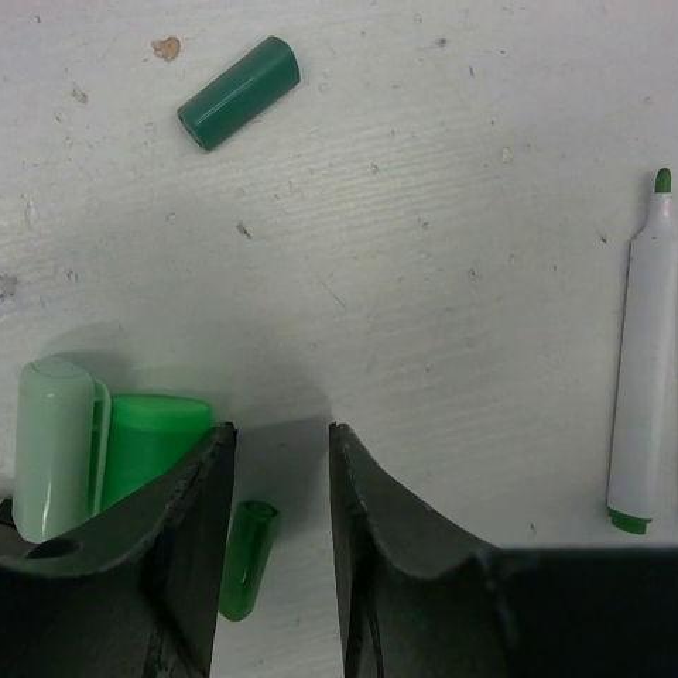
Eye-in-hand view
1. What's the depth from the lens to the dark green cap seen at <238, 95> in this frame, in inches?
Roughly 5.1 in from the viewpoint.
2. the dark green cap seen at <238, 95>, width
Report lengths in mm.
The dark green cap seen at <238, 95>: about 12 mm.
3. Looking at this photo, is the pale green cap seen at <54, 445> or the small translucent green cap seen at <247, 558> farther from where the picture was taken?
the small translucent green cap
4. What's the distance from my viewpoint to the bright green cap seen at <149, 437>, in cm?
Its depth is about 13.5 cm.
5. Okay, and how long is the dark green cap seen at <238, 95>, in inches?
1.2 in, roughly.
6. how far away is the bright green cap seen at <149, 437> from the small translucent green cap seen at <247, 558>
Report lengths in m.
approx 0.046 m
